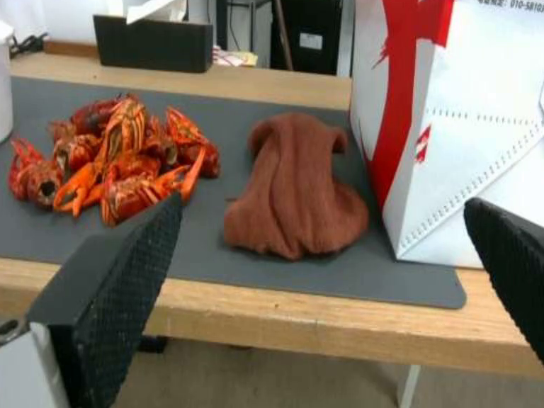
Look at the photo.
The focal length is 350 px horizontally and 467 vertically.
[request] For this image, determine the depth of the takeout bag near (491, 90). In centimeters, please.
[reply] 23.5 cm.
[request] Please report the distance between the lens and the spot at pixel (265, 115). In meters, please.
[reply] 0.569 m.
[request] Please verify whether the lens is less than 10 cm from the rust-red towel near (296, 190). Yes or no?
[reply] No.
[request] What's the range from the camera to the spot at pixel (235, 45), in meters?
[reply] 1.899 m.
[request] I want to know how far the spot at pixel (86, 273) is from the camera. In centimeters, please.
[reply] 8.0 cm.
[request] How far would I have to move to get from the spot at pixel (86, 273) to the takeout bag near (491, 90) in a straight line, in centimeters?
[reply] 26.3 cm.
